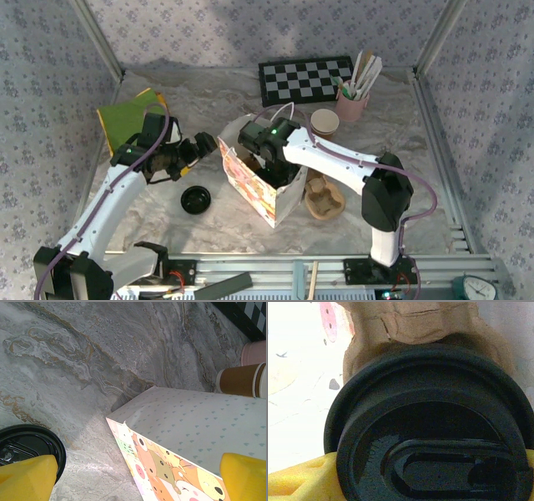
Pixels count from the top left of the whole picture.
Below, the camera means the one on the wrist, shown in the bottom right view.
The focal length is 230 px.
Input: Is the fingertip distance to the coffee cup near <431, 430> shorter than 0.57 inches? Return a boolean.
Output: False
